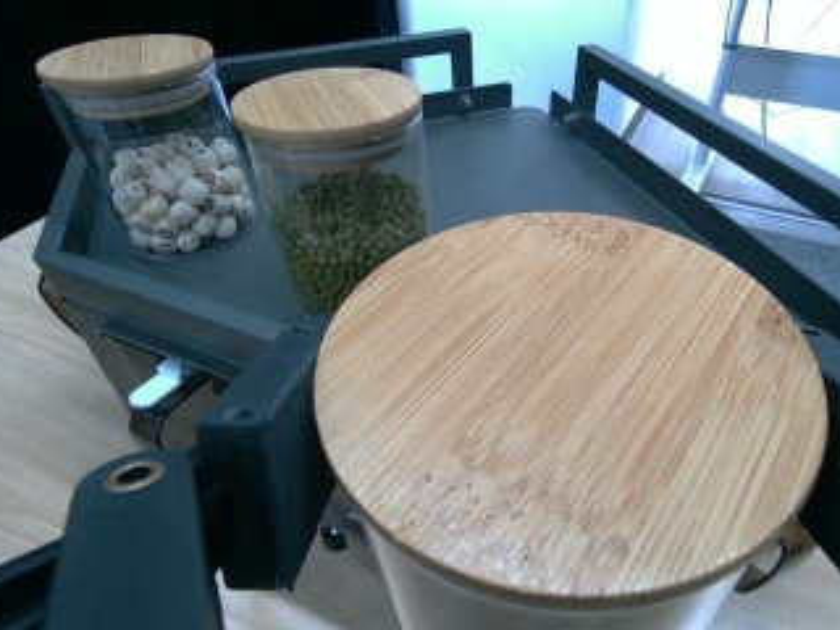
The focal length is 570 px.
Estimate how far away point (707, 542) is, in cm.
5.6
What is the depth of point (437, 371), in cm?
7.3
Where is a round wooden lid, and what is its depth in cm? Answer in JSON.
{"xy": [570, 410], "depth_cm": 6.8}
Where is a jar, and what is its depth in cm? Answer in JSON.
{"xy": [326, 124], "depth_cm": 18.4}
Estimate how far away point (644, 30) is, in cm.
173.7
